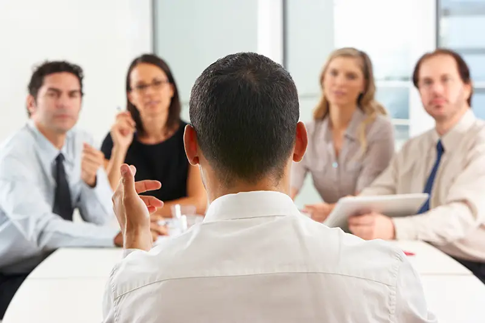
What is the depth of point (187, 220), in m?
2.160
